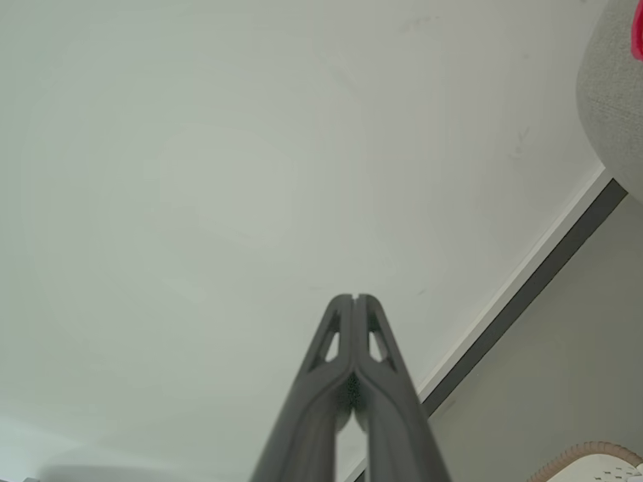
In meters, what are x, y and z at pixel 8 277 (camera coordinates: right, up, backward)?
(-0.533, -0.065, -0.746)

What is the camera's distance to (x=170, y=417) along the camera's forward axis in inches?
35.22

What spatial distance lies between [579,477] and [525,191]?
1.369 ft

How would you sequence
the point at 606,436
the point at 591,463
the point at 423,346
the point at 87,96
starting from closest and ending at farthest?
the point at 591,463 → the point at 606,436 → the point at 87,96 → the point at 423,346

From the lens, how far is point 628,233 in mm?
604

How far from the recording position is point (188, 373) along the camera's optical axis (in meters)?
0.835

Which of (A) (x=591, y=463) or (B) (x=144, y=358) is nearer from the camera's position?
(A) (x=591, y=463)

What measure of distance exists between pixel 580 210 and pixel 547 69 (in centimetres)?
22.8

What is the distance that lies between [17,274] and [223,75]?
0.500m

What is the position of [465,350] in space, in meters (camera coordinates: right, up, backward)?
(0.279, -0.214, -0.777)

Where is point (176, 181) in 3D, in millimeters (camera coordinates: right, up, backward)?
(-217, 88, -658)

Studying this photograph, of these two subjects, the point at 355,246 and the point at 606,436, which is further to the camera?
the point at 355,246

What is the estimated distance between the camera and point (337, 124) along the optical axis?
0.610 m

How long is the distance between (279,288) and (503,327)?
1.412 ft

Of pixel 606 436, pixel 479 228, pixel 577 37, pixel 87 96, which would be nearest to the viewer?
pixel 606 436

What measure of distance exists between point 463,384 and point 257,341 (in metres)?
0.429

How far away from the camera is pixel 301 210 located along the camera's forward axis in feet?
2.201

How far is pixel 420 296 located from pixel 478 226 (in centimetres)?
16.2

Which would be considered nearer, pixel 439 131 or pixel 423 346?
pixel 439 131

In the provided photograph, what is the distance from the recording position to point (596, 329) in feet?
1.916

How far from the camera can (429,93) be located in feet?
1.924

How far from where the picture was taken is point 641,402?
1.552 feet

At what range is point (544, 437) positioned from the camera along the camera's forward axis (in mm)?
587
